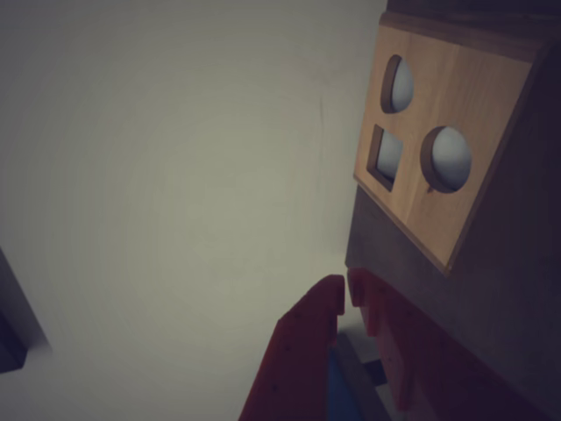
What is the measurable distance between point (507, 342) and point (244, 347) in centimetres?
35.1

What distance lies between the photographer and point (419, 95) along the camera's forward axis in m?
0.674

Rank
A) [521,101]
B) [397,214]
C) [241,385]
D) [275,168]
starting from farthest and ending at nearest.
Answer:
[241,385] > [275,168] > [397,214] > [521,101]

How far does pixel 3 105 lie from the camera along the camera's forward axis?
0.746 metres

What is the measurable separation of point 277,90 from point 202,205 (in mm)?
157

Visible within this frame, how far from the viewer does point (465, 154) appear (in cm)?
66.0

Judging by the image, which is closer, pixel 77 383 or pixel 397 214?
pixel 397 214

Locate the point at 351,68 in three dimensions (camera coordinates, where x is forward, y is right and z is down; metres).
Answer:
(0.822, 0.074, -0.142)

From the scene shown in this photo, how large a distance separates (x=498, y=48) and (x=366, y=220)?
33.0 cm

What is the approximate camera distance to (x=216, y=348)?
3.171 ft

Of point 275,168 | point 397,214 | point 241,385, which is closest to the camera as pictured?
point 397,214

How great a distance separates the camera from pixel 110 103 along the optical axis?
0.774 meters

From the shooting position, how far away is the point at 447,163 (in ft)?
2.219

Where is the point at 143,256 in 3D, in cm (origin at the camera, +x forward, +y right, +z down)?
(87.3, -16.0, 6.5)

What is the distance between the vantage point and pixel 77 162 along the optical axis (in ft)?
2.611

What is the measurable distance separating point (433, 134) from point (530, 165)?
9.6 centimetres

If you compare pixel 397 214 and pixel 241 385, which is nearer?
pixel 397 214

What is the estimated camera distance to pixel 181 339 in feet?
3.100

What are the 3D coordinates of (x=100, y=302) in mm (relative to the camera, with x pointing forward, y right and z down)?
(888, -212, 120)

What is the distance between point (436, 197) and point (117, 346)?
1.509 feet

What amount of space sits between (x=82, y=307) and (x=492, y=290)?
18.04 inches

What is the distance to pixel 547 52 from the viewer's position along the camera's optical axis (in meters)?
0.617
